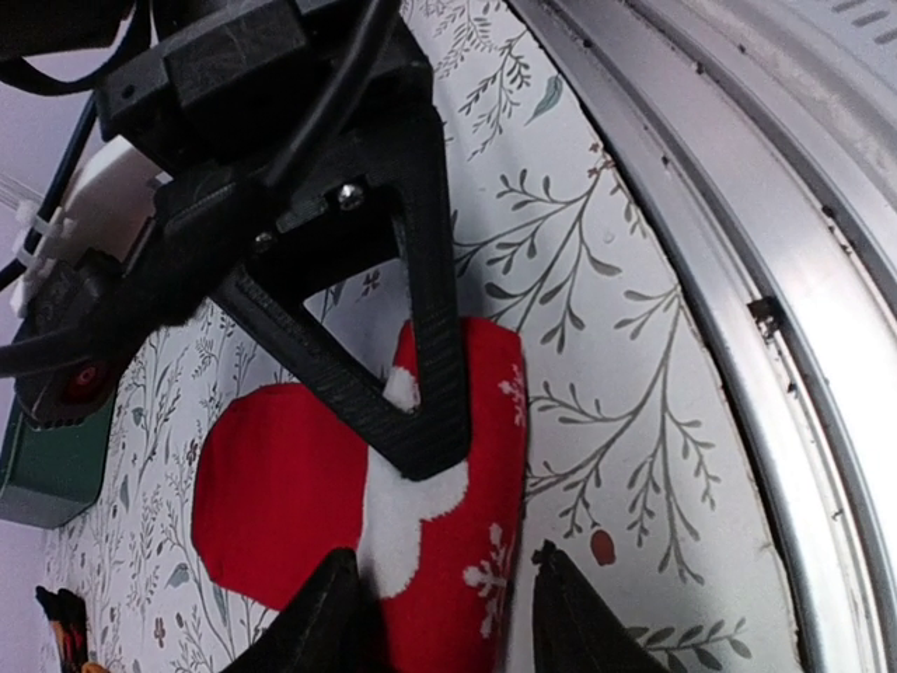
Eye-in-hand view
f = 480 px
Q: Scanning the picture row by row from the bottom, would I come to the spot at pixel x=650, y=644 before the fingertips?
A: Yes.
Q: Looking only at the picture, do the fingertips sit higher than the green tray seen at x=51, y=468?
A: No.
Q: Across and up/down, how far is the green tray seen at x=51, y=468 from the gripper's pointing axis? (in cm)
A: Left 30.9 cm and down 13.0 cm.
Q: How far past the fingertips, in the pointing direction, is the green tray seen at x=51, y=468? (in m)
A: Around 0.139 m.
